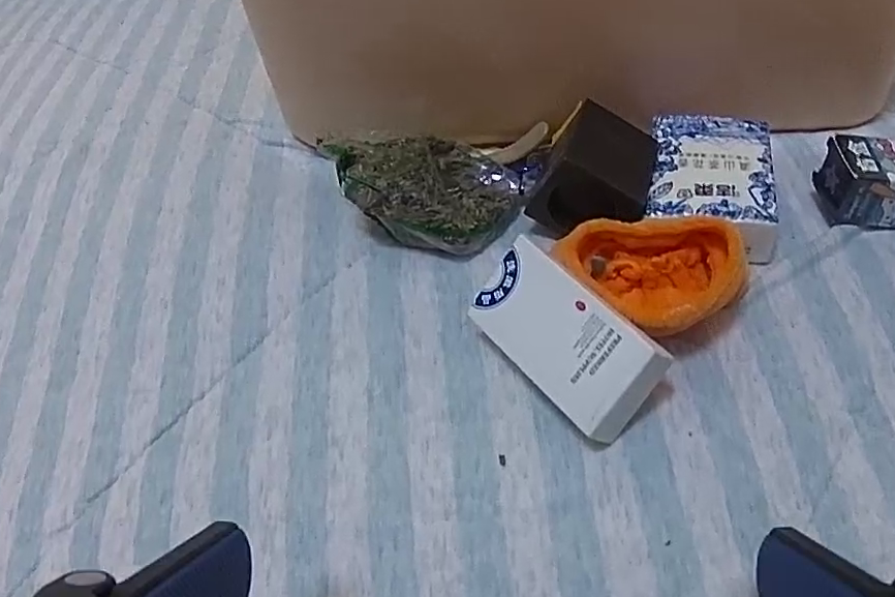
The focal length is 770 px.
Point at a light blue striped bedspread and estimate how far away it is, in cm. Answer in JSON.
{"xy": [26, 299], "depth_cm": 26.6}
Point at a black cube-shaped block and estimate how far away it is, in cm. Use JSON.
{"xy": [599, 168], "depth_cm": 25.3}
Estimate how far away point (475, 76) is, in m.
0.280
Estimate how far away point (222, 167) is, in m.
0.307
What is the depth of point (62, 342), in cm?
25.2
